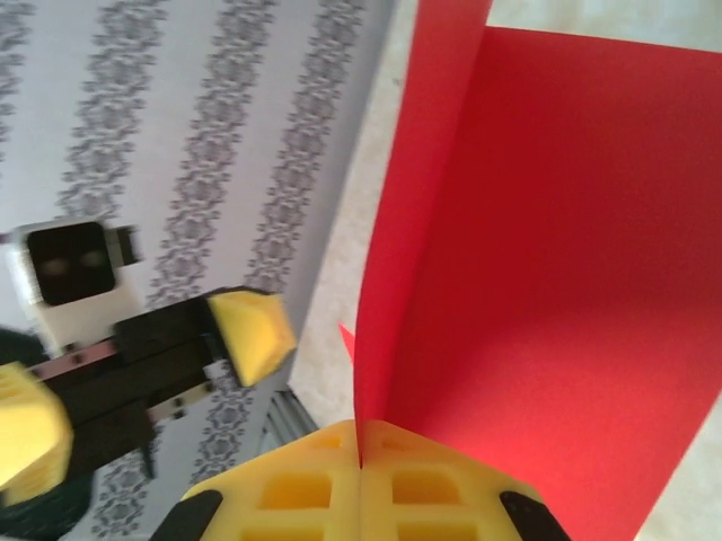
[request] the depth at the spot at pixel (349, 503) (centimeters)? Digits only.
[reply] 6.0
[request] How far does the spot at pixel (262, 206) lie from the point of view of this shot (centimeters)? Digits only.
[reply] 66.7
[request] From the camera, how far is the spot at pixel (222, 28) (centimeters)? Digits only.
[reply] 57.5
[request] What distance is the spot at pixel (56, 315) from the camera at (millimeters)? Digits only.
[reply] 219
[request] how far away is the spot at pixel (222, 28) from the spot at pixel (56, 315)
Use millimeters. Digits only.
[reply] 495
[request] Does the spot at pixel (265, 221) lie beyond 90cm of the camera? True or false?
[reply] false
